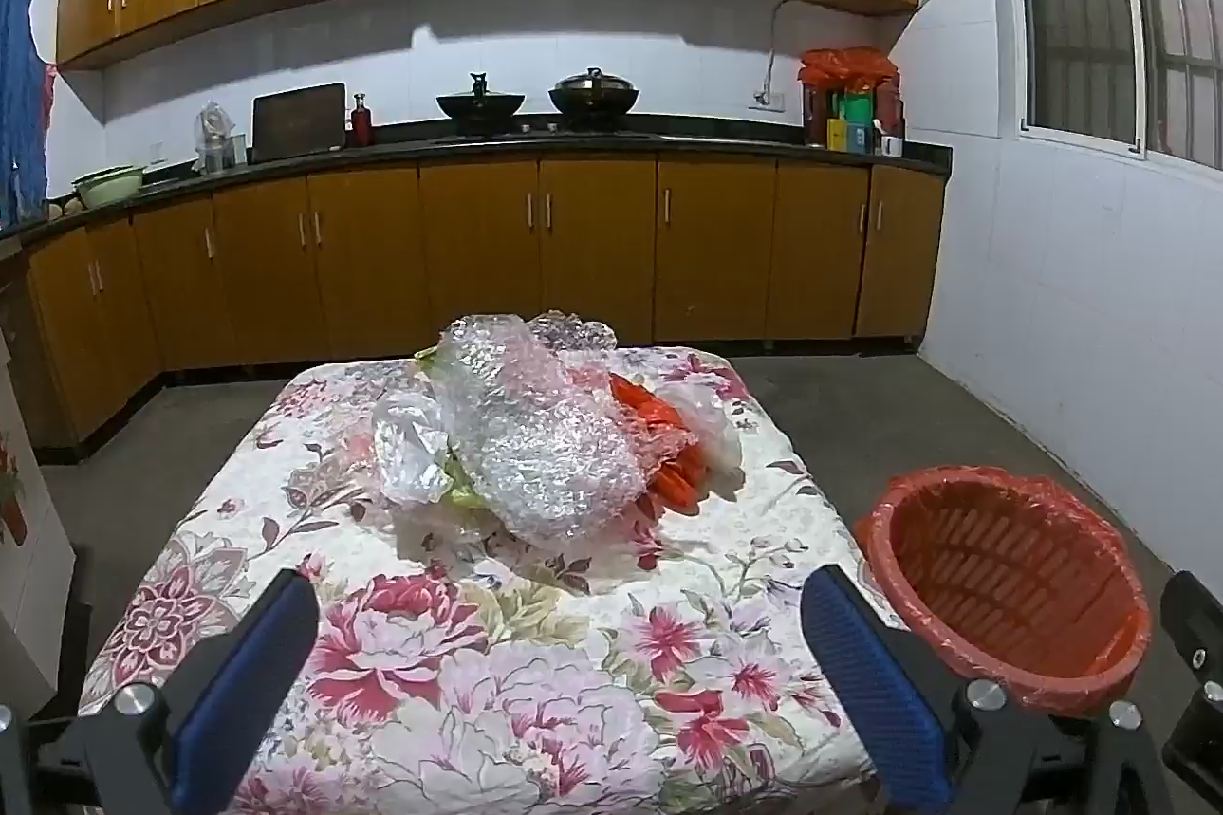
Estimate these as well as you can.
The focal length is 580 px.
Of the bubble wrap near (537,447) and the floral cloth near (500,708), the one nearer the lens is the floral cloth.
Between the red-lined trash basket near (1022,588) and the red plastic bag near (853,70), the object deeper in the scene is the red plastic bag.
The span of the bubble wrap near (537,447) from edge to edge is 10.3 cm.
